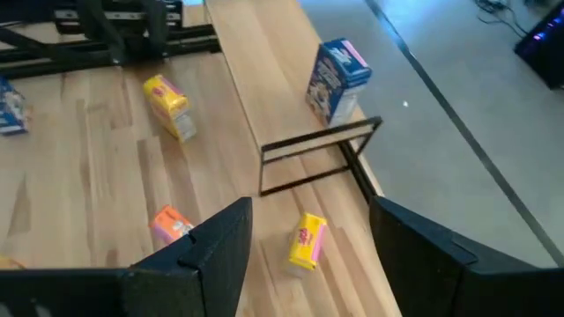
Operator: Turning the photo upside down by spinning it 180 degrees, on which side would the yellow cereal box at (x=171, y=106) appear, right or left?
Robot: right
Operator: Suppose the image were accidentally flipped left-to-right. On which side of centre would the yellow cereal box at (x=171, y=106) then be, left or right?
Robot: right
